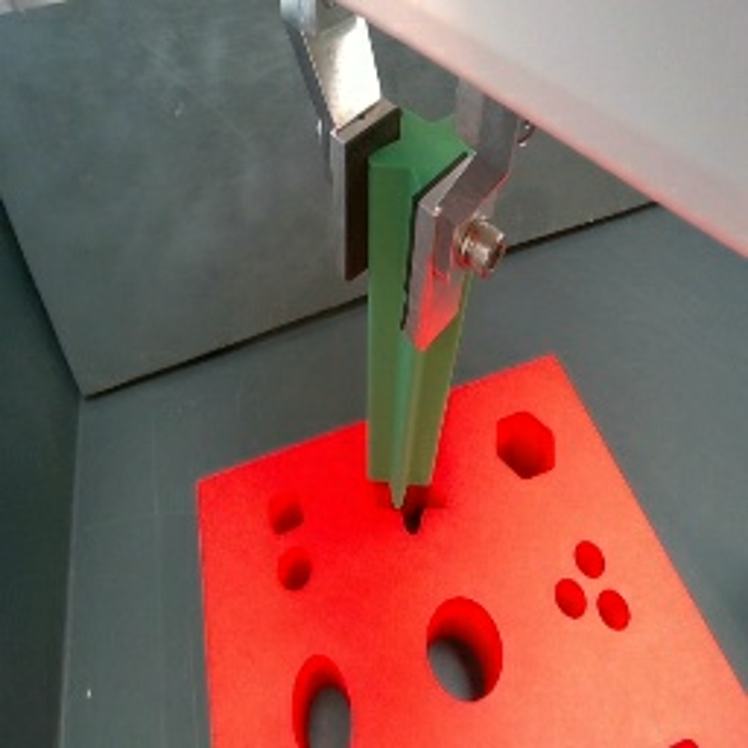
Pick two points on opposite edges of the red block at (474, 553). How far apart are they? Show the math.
Physical size ≈ 23.6 cm
Edge pixels: (203, 553), (664, 553)
Size in the image = 664 - 203 = 461 px
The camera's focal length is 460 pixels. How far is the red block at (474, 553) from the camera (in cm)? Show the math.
Depth = focal length · physical size / size in the image = 460 · 23.6 / 461 = 23.5 cm
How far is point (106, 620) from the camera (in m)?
0.271
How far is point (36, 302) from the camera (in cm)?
33.8
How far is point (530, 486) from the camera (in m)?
0.250
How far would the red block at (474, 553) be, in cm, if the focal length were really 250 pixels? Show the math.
Depth = focal length · physical size / size in the image = 250 · 23.6 / 461 = 12.8 cm
